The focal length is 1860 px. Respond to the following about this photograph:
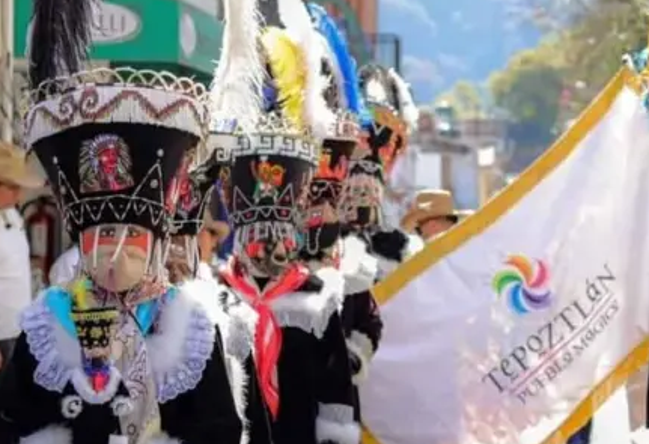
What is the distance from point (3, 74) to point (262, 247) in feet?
14.6

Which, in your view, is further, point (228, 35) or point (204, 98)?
point (228, 35)

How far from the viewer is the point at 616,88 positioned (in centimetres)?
973

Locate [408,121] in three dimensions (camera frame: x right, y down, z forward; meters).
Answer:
(0.53, -0.64, 11.78)

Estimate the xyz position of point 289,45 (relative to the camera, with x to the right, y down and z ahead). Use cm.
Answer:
(-15, -76, 808)

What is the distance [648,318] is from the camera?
9.55 metres

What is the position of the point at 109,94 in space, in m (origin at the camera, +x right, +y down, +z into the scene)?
(-0.63, -0.38, 5.52)

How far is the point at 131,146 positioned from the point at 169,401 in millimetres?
760

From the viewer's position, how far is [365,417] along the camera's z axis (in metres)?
9.84

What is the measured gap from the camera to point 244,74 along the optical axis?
23.4 ft

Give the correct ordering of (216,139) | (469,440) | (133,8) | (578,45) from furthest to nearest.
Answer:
(578,45) → (133,8) → (469,440) → (216,139)

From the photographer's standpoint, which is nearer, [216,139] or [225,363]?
[225,363]

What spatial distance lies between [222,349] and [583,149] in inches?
179

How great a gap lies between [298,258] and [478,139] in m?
65.3

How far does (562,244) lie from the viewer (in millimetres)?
9788

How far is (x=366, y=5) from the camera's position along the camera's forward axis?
144 feet

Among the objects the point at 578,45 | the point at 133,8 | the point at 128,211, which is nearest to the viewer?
the point at 128,211

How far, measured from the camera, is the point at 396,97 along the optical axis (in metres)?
11.9

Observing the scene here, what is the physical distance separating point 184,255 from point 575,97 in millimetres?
43327

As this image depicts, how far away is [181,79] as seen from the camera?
572cm

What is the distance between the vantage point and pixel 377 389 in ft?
32.5

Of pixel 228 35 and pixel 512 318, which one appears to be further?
pixel 512 318

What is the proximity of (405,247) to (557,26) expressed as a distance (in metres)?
54.5
